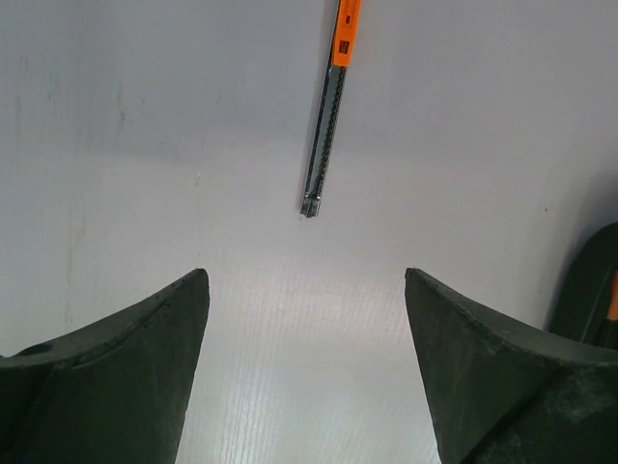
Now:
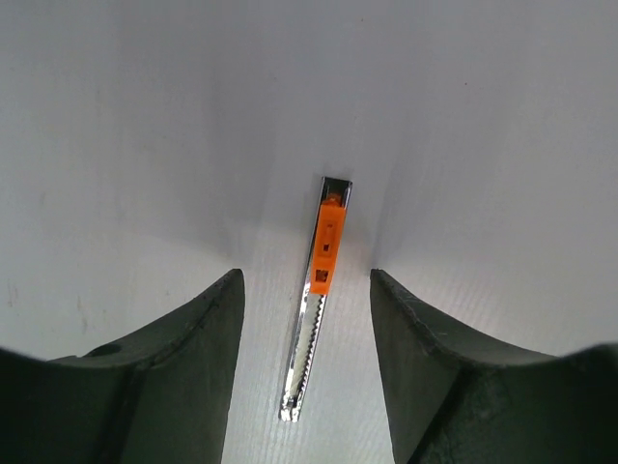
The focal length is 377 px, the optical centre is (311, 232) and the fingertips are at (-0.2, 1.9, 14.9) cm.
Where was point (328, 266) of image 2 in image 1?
[349, 36]
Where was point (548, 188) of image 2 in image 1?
out of view
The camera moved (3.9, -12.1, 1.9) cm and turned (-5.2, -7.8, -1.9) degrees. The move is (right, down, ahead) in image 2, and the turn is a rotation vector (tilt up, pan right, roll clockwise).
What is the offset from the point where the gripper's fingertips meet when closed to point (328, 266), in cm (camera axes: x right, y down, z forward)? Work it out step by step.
Same point in image 1: (349, 36)
Lens distortion: small
Without the rotation = (349, 36) rotated by (5.2, 7.8, 1.9) degrees = (413, -13)
Shift in y = -13 - 266 = -279 px
Pixels from centre = -13 - 232 = -245 px
Depth = (focal length * move down - pixels from centre * move ahead) / shift = (377 * (-12.1) - (-245) * 1.9) / (-279) = (-4561.7 - (-465.5)) / (-279) = -4096.2 / (-279) = 14.7 cm
Right of the camera = (x - centre x) * depth / focal length = (328 - 311) * 14.7 / 377 = 0.7 cm
Down from the camera = (y - centre y) * depth / focal length = (266 - 232) * 14.7 / 377 = 1.3 cm
Offset = (right, down, depth) - fingertips = (0.7, 1.3, 14.7) - (-0.2, 1.9, 14.9) = (0.9, -0.6, -0.2) cm
Between the fingers? yes
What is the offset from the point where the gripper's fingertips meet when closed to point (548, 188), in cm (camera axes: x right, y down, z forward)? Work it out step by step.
Same point in image 1: out of view, so can't triangulate
Depth by eye: about 13.6 cm
Right of the camera: about 8.7 cm
Down from the camera: about -1.6 cm
Offset = (right, down, depth) - fingertips = (8.7, -1.6, 13.6) - (-0.2, 1.9, 14.9) = (8.9, -3.5, -1.3) cm
Between the fingers? no
